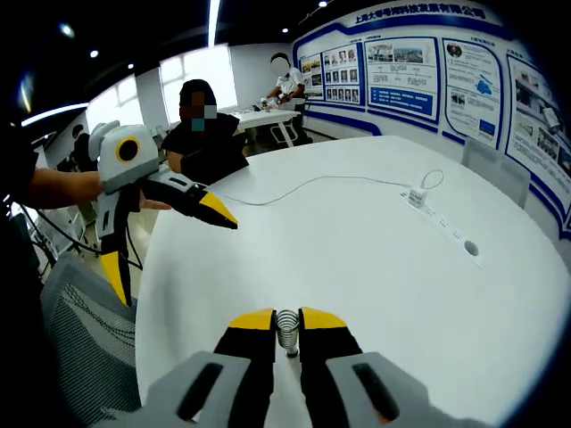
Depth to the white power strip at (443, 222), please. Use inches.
11.8 in.
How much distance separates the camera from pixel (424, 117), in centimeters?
146.9 cm.
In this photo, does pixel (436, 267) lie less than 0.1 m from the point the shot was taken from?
No.
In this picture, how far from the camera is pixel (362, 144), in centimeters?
71.8 cm.
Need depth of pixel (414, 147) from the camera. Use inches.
27.9 in.
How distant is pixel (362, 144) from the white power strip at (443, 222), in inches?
20.9 in.
